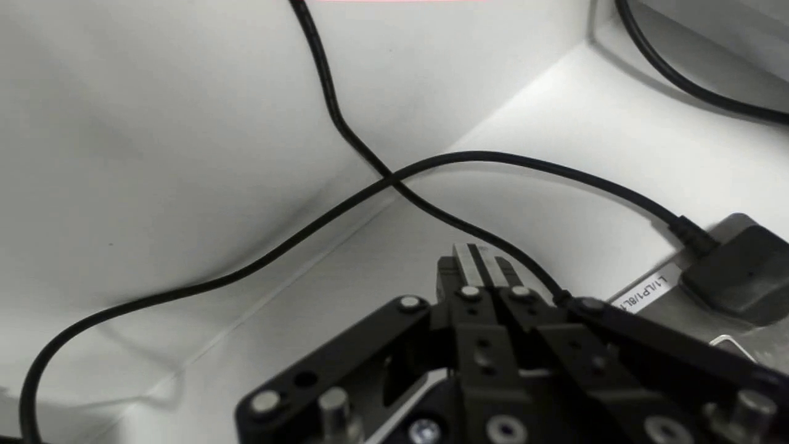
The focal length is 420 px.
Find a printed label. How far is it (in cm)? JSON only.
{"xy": [645, 295], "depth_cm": 25.7}
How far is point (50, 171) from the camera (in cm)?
21.2
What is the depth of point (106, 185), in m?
0.23
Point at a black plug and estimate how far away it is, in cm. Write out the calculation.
Location: (739, 271)
Edges: (723, 313), (773, 233)
Apparent size = sqrt((773 - 723)**2 + (313 - 233)**2) = 94 px
Real size ~ 4.9 cm
Distance = focal length * real size / apparent size = 420 * 4.9 / 94 = 21.9 cm
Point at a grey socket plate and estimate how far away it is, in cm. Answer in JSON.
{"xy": [678, 312], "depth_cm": 24.7}
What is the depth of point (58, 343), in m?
0.26
